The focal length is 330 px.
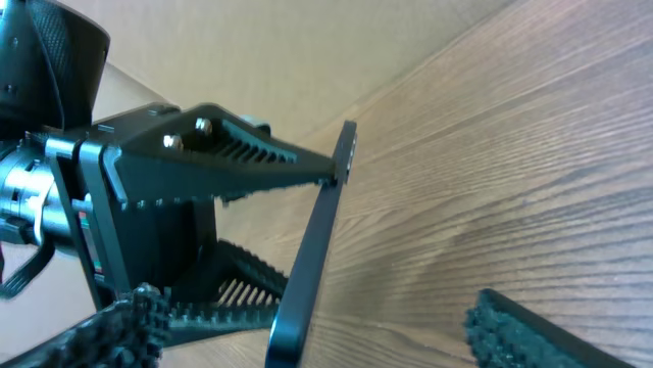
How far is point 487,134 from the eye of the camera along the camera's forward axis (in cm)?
31.5

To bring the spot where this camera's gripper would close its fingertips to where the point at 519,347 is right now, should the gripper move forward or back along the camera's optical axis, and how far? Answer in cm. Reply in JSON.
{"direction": "back", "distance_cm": 2.1}

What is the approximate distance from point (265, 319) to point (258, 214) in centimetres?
60.8

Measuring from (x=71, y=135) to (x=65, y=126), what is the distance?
68 mm

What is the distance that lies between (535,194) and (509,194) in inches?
0.78

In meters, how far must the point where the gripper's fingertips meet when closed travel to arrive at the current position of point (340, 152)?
0.073

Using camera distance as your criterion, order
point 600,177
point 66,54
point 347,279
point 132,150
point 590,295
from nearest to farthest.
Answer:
1. point 132,150
2. point 66,54
3. point 590,295
4. point 600,177
5. point 347,279

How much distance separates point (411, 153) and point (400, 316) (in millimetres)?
190

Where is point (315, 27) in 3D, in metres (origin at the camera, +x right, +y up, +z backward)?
(-0.012, 0.241, -0.511)

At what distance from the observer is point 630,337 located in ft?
0.553

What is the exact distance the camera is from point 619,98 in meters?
0.231

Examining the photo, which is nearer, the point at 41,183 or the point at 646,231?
the point at 41,183

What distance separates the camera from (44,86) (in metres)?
0.161

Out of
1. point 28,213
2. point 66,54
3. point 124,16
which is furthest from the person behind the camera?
point 124,16

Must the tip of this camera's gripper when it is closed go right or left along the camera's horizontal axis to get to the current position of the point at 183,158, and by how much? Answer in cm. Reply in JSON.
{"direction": "left", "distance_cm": 4.9}

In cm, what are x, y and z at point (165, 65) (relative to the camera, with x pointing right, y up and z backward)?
(-34.3, 25.3, -71.5)

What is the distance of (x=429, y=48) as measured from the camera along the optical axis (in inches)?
18.89

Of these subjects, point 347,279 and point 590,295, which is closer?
point 590,295

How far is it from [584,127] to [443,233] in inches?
5.26

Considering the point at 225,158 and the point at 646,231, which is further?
the point at 646,231

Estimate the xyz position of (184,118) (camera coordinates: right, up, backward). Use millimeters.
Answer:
(-58, 27, -137)

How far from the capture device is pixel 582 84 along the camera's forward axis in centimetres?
26.0

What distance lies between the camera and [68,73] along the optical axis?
0.168 m

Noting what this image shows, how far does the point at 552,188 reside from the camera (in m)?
0.238

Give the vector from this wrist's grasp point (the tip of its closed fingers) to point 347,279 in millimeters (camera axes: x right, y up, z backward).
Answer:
(28, -76, -283)

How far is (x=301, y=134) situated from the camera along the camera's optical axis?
0.758 m

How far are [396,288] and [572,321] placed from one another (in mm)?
145
